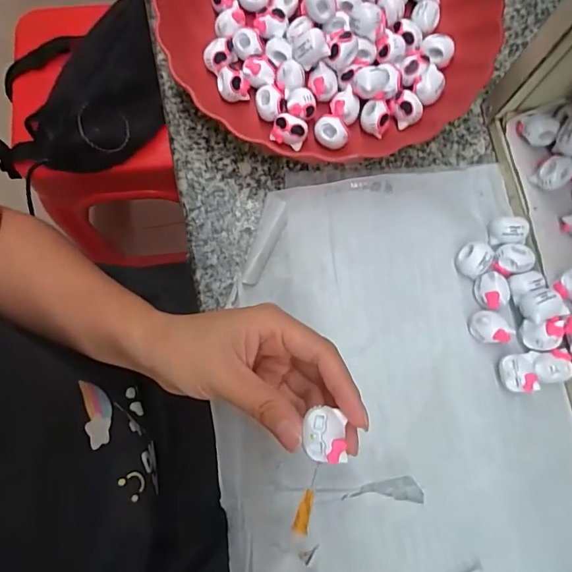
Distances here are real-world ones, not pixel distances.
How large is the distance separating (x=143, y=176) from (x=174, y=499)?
45.5 centimetres

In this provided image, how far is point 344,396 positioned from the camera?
203 millimetres

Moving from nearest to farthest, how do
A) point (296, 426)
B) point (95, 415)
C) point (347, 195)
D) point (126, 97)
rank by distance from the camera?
point (296, 426) < point (95, 415) < point (347, 195) < point (126, 97)

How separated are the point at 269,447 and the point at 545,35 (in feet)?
1.006

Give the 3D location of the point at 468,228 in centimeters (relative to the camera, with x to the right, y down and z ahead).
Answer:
(13.4, -4.2, 31.5)

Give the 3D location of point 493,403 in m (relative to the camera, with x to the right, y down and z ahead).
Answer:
(0.141, 0.080, 0.292)

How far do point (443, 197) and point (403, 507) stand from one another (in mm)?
216

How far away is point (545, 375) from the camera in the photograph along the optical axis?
0.928 feet

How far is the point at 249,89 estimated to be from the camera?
0.331 m

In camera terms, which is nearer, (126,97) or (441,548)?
(441,548)

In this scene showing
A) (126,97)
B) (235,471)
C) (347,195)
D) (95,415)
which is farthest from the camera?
(126,97)

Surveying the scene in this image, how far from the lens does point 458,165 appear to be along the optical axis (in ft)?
1.093

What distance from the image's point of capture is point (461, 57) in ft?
1.081

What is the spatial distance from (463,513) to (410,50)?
333mm

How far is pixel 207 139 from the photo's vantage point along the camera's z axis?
1.100 ft

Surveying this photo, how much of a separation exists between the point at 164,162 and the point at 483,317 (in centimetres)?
48.9

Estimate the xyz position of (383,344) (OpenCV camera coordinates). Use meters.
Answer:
(0.068, 0.041, 0.299)

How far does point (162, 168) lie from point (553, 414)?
1.799ft

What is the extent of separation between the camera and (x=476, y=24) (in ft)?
1.066

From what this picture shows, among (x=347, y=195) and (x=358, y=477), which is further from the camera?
(x=347, y=195)

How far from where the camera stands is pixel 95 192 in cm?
64.7

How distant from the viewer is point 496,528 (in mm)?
276
